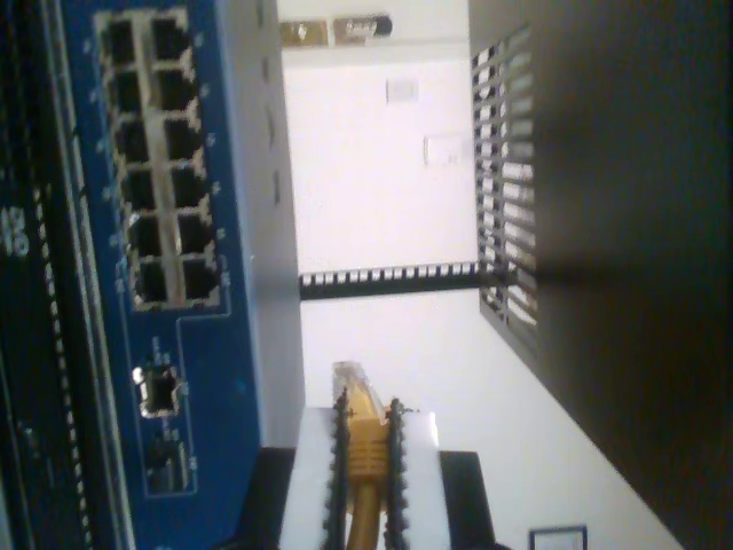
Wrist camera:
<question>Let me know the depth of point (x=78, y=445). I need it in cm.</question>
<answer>20.7 cm</answer>
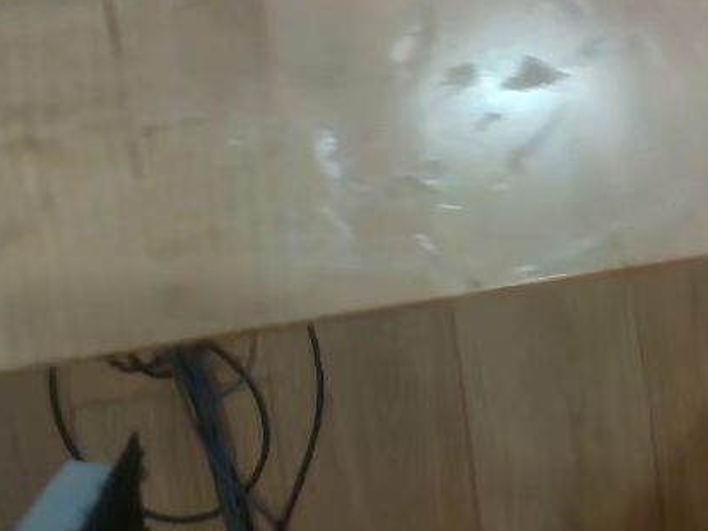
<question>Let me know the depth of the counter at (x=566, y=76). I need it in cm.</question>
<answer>32.9 cm</answer>
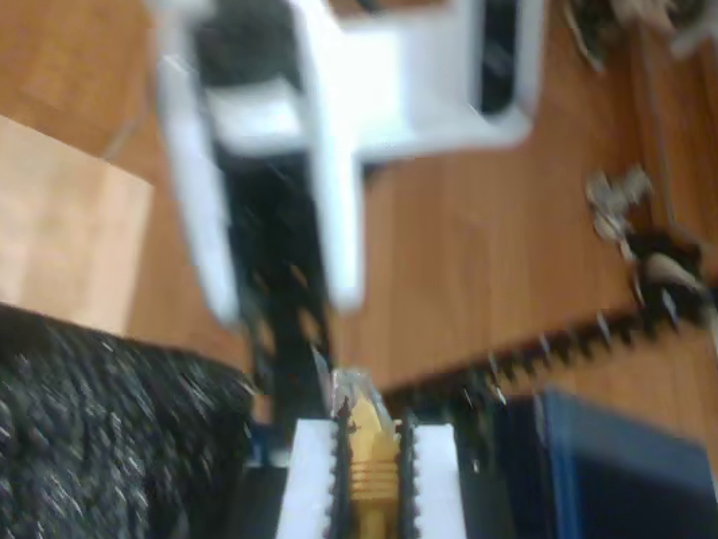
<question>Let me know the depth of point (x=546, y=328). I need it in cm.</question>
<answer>249.0 cm</answer>
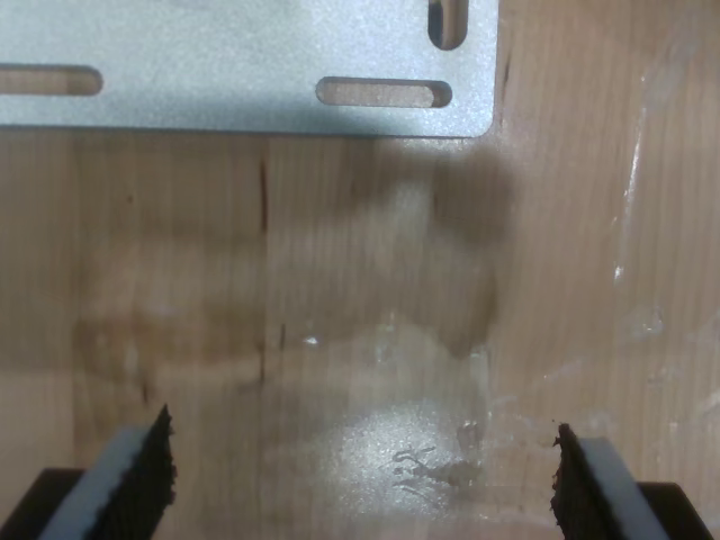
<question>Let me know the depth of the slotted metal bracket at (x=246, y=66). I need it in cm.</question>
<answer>15.4 cm</answer>
